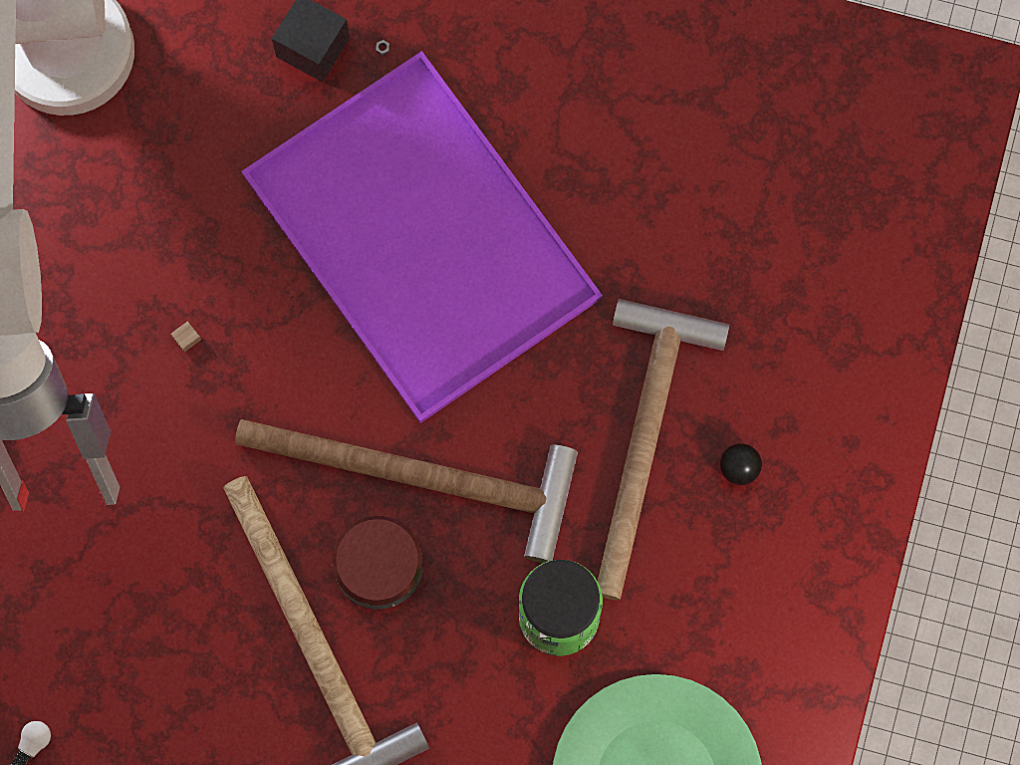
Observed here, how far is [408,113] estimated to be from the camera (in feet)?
8.92

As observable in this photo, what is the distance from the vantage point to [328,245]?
2687mm

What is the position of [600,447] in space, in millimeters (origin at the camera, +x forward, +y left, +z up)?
(2644, -87, -63)

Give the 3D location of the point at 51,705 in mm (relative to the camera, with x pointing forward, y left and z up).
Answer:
(2589, 432, -304)

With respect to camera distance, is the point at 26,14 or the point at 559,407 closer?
the point at 26,14

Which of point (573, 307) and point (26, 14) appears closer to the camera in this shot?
point (26, 14)

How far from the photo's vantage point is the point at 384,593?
8.456 feet

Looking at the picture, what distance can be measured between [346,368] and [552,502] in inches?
9.57

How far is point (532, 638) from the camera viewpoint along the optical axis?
2.55m

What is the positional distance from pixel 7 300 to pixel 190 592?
0.50 m

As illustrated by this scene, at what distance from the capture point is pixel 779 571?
8.584 feet

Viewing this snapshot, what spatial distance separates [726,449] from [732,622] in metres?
0.16

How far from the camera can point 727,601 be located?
2.61 m

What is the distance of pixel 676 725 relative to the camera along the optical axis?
2.58 m

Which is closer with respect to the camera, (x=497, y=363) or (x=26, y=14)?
(x=26, y=14)

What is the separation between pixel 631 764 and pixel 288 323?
1.767 feet

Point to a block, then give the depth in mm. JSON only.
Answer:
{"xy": [185, 337], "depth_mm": 2657}

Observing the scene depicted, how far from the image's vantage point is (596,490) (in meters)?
2.63

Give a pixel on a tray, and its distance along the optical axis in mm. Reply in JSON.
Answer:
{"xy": [421, 236], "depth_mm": 2689}
